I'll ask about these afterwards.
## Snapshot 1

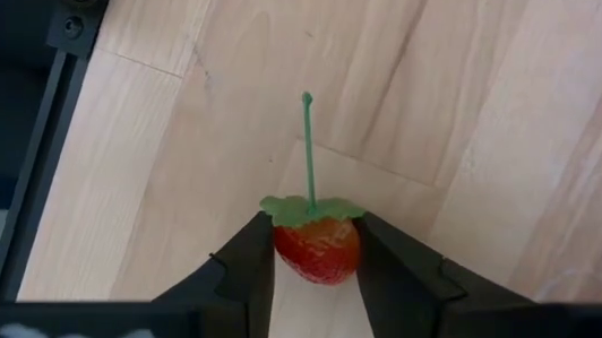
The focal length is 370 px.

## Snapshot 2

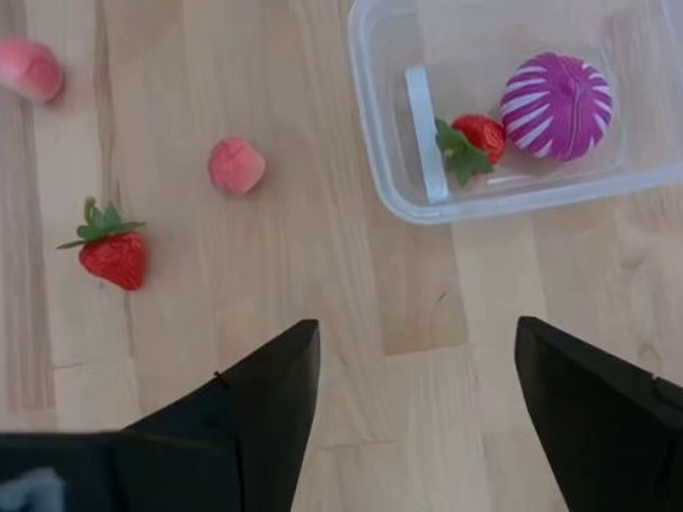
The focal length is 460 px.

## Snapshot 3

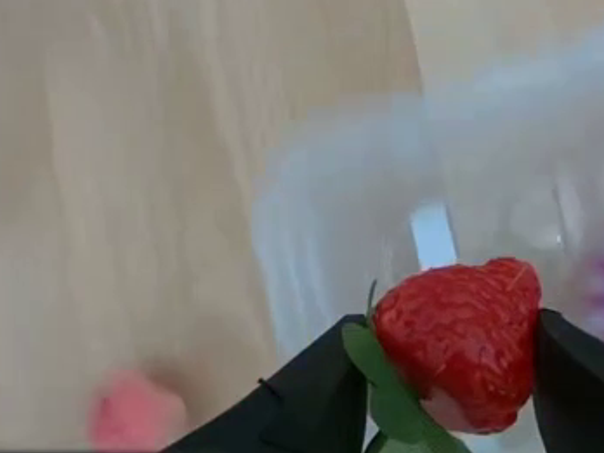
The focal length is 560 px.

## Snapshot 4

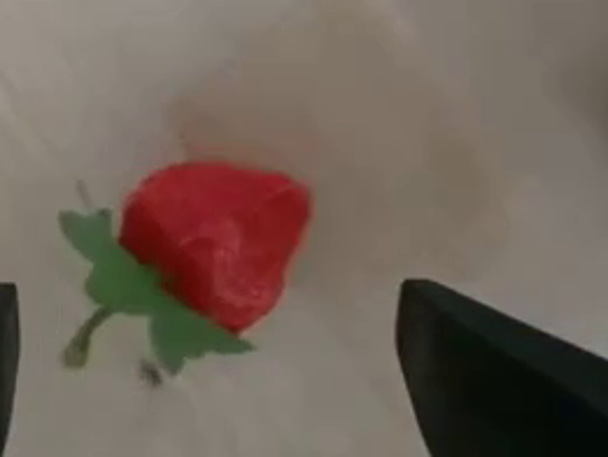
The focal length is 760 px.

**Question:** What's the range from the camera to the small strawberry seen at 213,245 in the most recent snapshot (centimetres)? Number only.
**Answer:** 11.9

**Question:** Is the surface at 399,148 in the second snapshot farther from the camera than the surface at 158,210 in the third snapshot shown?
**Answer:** Yes.

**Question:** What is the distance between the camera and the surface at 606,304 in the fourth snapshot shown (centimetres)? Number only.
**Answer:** 16.3

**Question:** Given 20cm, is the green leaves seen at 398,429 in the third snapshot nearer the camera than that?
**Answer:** Yes.

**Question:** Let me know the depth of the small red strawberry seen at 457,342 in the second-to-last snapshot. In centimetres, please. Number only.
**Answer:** 8.9

